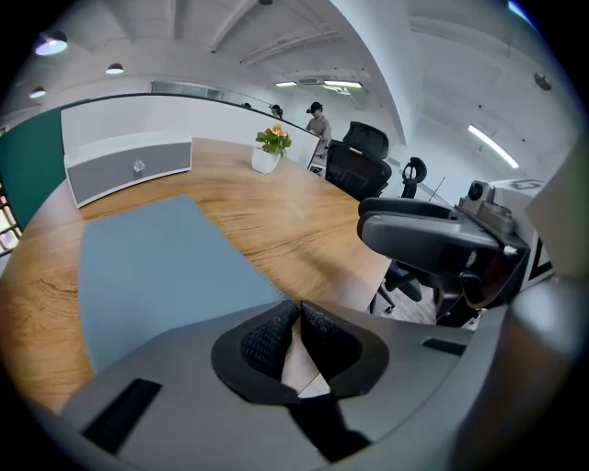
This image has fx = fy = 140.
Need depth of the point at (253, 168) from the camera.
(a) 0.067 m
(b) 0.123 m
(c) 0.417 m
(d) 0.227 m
c
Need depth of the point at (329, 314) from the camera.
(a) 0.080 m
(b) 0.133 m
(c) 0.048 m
a
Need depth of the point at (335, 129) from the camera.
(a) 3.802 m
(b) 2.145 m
a
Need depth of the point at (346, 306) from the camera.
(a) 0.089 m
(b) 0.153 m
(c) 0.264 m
b
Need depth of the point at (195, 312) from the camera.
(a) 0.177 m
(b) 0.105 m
b
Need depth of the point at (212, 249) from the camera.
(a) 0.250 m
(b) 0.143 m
b
